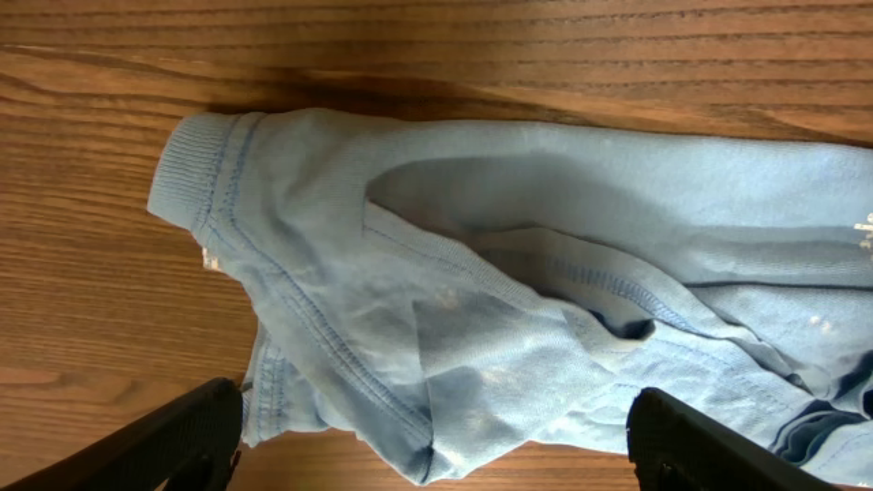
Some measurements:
the ribbed hem breadth = 1.9 cm.
the ribbed hem length estimate = 3.9 cm.
